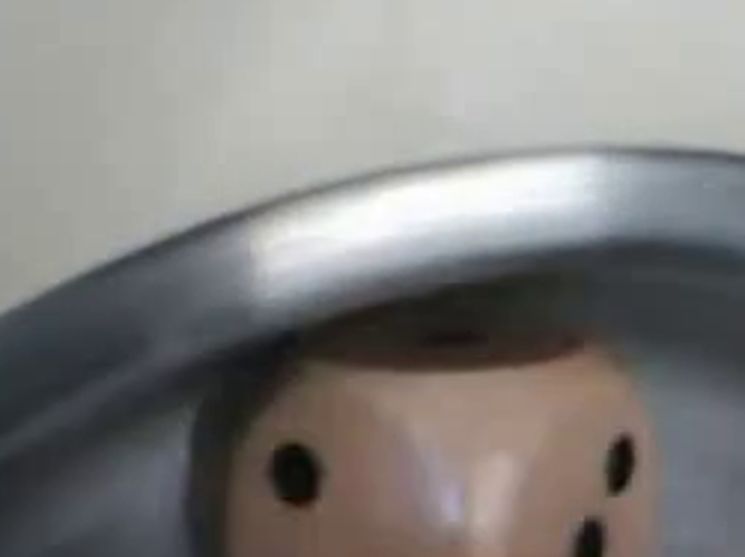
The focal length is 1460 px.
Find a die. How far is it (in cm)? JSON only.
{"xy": [445, 481], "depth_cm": 11.9}
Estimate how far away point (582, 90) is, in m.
0.153
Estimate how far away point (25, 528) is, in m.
0.133
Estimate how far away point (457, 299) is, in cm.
13.0
